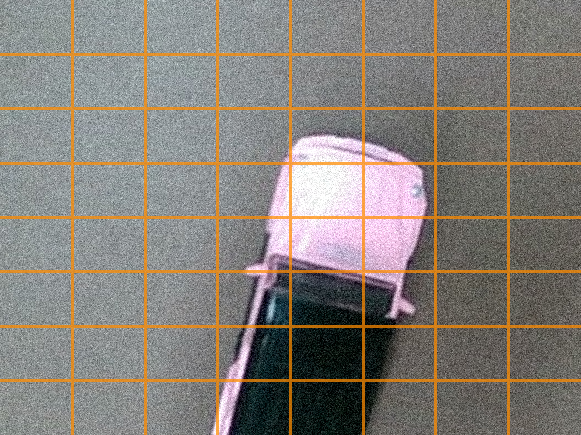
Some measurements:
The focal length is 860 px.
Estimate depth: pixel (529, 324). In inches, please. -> 12.5 inches
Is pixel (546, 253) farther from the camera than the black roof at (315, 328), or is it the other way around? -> pixel (546, 253)
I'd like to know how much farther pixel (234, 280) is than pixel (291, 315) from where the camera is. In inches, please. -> 1.9 inches
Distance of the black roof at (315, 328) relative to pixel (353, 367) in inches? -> 0.7 inches
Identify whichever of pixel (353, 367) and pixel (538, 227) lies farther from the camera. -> pixel (538, 227)
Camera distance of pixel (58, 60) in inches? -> 12.1 inches
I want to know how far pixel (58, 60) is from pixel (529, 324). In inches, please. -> 7.7 inches
